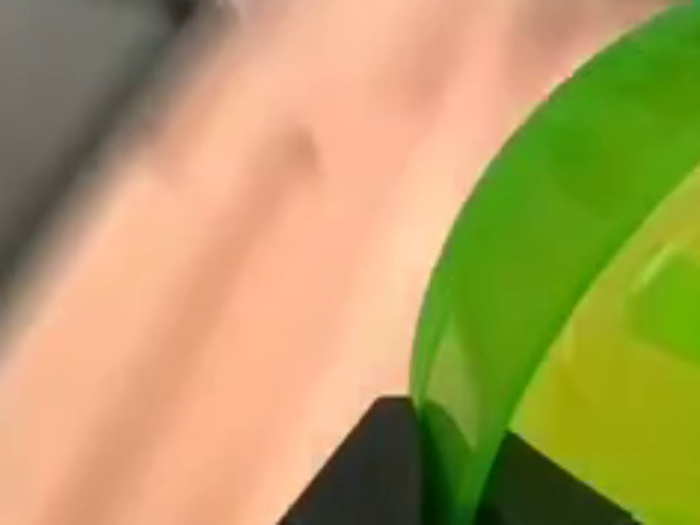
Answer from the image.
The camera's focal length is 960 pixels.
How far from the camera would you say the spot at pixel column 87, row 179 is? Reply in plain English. The spot at pixel column 87, row 179 sits about 48.6 cm away.
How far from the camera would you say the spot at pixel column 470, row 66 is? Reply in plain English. The spot at pixel column 470, row 66 sits about 53.0 cm away.
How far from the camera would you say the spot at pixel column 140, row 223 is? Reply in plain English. The spot at pixel column 140, row 223 sits about 47.1 cm away.
